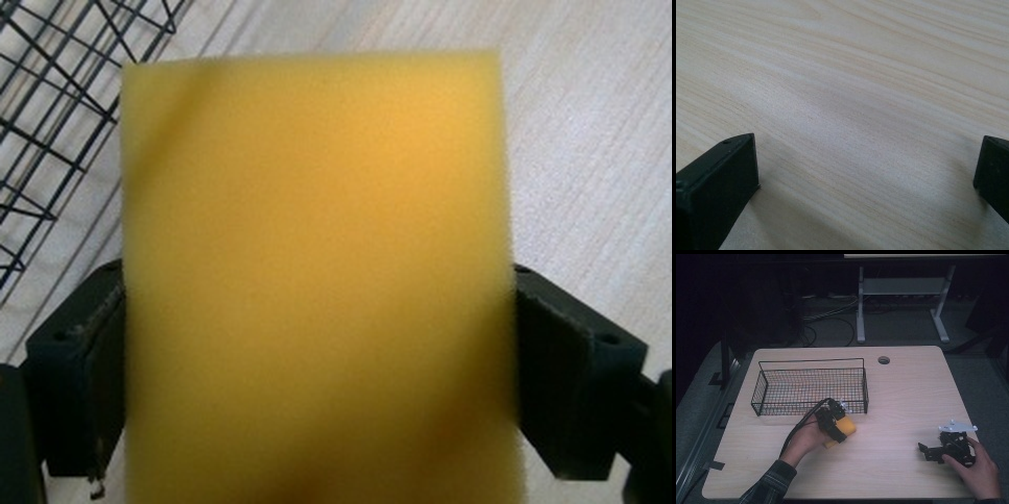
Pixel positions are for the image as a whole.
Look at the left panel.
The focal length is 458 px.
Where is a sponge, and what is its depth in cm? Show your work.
Location: (311, 284)
Endpoints: (126, 287), (510, 276)
Apparent size = sqrt((510 - 126)**2 + (287 - 276)**2) = 384 px
Actual size ~ 6.2 cm
Depth = focal length * actual size / apparent size = 458 * 6.2 / 384 = 7.4 cm
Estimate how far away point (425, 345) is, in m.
0.070
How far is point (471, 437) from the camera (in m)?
0.071
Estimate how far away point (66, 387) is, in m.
0.062
